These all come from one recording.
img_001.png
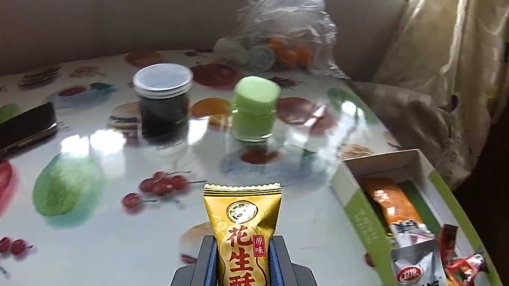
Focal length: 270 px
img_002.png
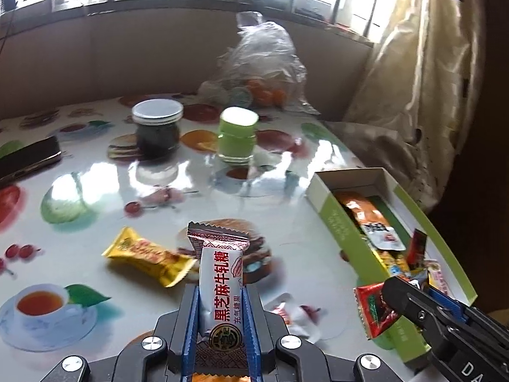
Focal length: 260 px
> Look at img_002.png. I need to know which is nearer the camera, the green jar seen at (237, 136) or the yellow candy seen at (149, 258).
yellow candy
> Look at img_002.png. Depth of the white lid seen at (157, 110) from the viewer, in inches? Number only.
12.9
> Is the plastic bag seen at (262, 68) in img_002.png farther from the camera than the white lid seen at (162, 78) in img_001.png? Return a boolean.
True
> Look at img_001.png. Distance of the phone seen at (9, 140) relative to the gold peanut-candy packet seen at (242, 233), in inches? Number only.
13.6
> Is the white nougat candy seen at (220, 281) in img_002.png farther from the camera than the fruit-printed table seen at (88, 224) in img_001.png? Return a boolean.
False
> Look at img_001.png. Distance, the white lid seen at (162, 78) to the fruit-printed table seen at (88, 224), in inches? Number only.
7.2
